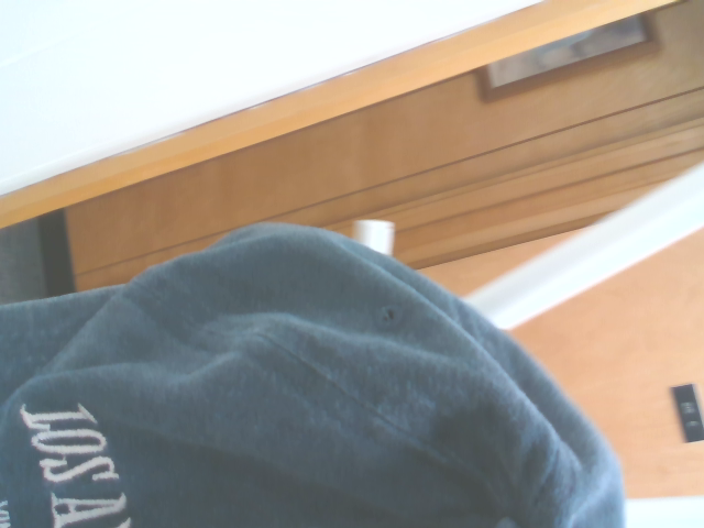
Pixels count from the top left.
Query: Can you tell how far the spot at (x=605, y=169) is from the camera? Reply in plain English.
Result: About 4.6 feet from the camera.
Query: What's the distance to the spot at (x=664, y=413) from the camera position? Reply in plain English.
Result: About 4.3 feet.
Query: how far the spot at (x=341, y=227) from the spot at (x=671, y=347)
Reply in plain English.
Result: I'd say 2.4 feet.
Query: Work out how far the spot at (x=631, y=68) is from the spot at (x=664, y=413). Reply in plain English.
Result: My estimate is 2.4 feet.
